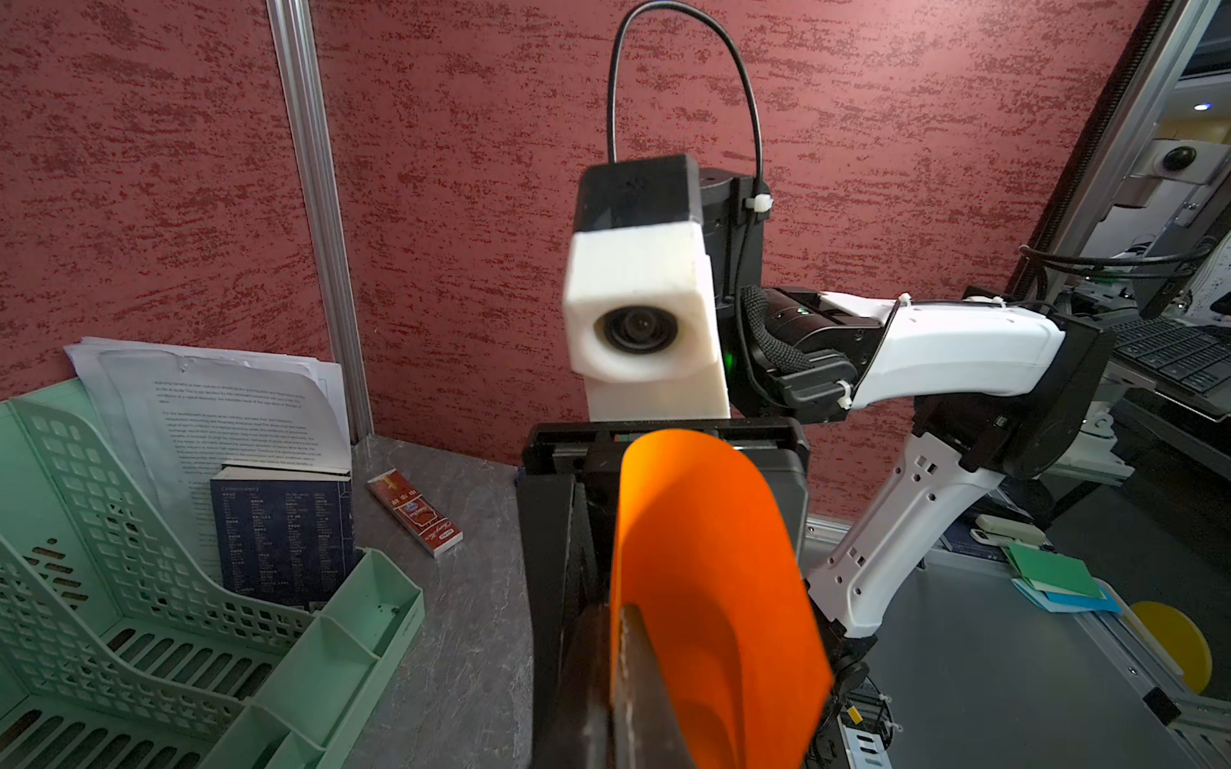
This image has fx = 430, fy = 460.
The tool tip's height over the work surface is 43 cm.
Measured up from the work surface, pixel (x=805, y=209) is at 48 cm.
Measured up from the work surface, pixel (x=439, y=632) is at 0 cm.
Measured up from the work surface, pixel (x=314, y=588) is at 6 cm.
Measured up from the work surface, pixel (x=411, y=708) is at 0 cm.
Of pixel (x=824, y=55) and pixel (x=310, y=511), pixel (x=310, y=511) is lower.
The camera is 52 cm above the work surface.
